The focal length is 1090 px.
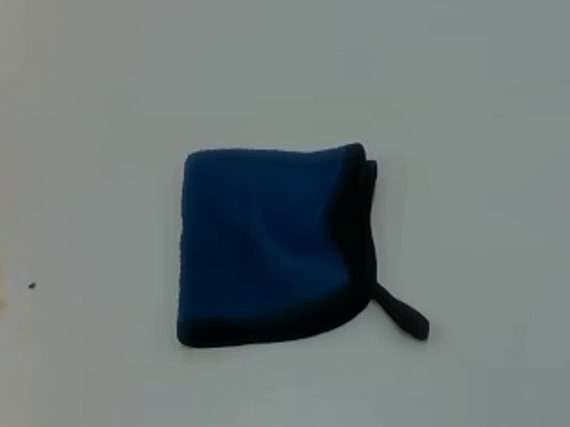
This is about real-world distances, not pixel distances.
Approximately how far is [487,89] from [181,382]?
259mm

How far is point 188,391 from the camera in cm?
55.7

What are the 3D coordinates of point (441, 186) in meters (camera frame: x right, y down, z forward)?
(0.088, -0.016, 0.619)

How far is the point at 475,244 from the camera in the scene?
1.938 feet

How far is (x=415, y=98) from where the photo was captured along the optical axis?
665 mm

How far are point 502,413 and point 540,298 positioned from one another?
72 millimetres

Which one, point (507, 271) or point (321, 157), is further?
point (321, 157)

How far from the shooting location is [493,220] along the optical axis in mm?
599

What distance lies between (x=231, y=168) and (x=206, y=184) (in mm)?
18

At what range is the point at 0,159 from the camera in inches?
26.61

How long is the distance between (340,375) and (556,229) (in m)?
0.15

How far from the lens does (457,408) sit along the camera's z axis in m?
0.53

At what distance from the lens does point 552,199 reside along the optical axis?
603 mm

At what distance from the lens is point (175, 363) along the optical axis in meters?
0.57

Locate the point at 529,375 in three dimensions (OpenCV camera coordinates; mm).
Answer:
(121, 81, 536)

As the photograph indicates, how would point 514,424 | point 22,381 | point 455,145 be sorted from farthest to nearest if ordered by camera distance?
point 455,145 > point 22,381 > point 514,424

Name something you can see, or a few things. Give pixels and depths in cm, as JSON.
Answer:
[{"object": "rag", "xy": [275, 247], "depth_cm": 60.0}]

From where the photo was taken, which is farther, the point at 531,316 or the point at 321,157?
the point at 321,157
